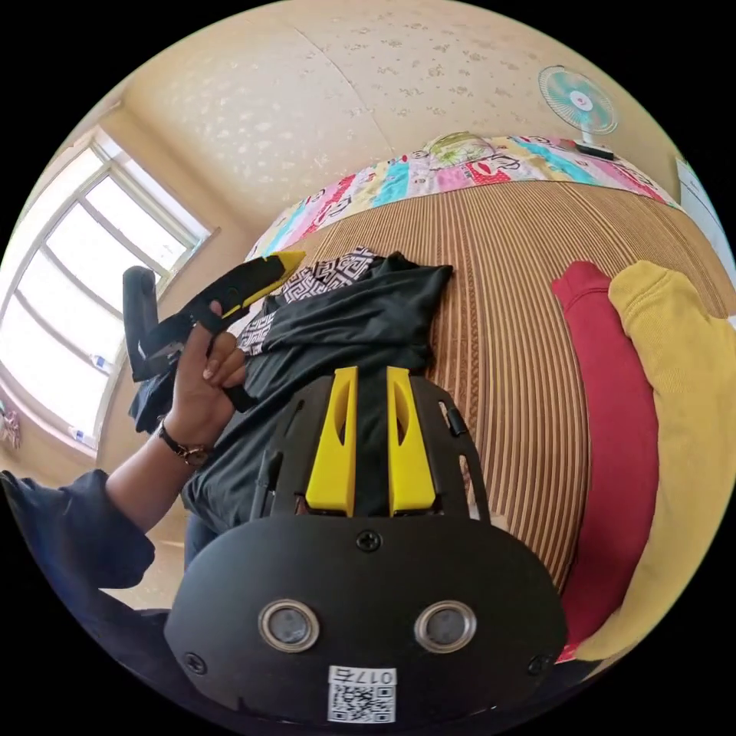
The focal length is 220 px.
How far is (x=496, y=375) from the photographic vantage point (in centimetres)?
20.6

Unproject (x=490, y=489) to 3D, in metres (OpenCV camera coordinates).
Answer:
(0.116, 0.105, 0.162)

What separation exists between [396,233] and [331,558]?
536 millimetres

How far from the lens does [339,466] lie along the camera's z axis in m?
0.07

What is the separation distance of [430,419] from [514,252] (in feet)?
1.13

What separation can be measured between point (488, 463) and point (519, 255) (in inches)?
12.02

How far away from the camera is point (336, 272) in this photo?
437 mm

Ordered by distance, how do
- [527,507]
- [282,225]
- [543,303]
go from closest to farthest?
1. [527,507]
2. [543,303]
3. [282,225]

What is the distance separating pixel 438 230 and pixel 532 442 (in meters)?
0.42

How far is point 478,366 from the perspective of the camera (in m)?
0.22

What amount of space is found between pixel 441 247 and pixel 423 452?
0.39 metres

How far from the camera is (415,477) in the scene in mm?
66

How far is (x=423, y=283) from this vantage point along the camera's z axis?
315 millimetres

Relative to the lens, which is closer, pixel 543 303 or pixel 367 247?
pixel 543 303

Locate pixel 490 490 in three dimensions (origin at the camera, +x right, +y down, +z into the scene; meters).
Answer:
(0.115, 0.106, 0.161)

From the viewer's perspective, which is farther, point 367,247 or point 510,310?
point 367,247

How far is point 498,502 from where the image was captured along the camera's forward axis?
15.2 cm

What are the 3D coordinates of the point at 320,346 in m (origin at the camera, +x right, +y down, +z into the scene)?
(-0.073, -0.047, 0.343)

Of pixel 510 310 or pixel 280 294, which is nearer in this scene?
pixel 510 310

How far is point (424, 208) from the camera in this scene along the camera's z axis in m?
0.43

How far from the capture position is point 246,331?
525 mm

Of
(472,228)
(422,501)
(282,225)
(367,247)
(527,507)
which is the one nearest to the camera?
(422,501)

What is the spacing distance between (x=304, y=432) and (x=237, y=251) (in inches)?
74.92
